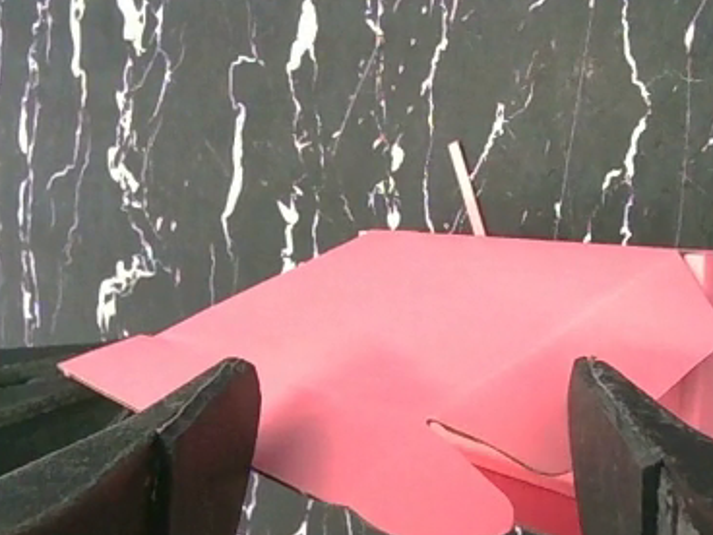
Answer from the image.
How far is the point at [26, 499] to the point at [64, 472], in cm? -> About 0.8 cm apart.
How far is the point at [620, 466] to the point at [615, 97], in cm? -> About 16.5 cm apart.
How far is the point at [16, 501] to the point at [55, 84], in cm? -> About 42.5 cm apart.
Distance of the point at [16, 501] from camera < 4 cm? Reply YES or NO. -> NO
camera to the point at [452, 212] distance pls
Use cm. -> I'd estimate 28.5 cm.
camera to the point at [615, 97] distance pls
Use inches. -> The depth is 9.4 in.
